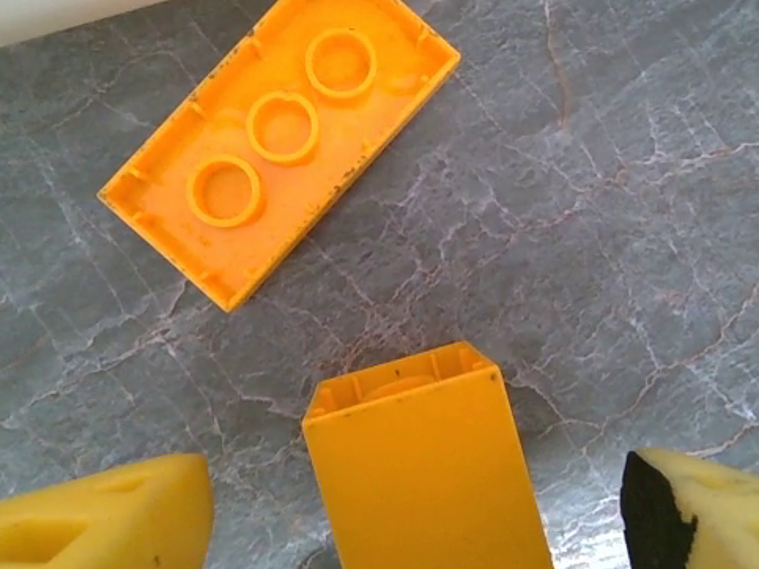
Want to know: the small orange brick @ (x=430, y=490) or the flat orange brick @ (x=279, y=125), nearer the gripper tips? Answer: Should be the small orange brick.
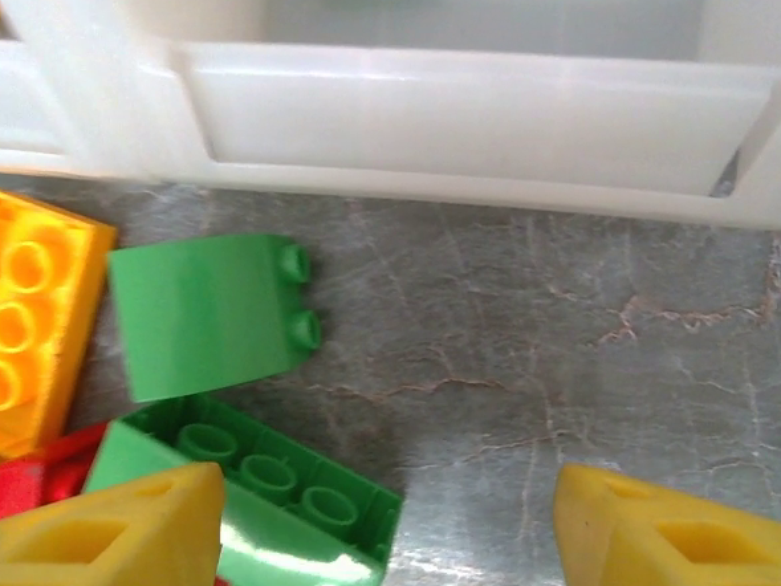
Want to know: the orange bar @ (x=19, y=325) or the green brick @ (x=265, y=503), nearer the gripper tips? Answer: Should be the green brick.
